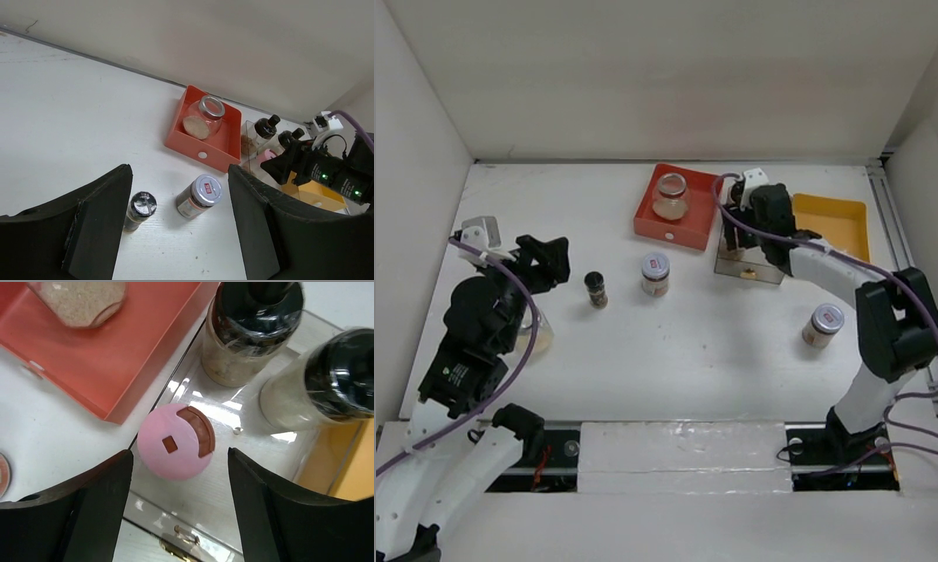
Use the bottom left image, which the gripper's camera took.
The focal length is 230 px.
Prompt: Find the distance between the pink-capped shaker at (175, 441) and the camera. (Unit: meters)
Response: 0.135

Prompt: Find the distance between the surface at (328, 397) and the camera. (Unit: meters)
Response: 0.145

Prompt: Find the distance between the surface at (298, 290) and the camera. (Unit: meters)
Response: 0.138

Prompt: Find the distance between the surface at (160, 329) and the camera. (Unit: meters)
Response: 0.254

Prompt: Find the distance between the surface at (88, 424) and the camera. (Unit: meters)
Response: 0.244

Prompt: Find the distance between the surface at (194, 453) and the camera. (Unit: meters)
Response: 0.135

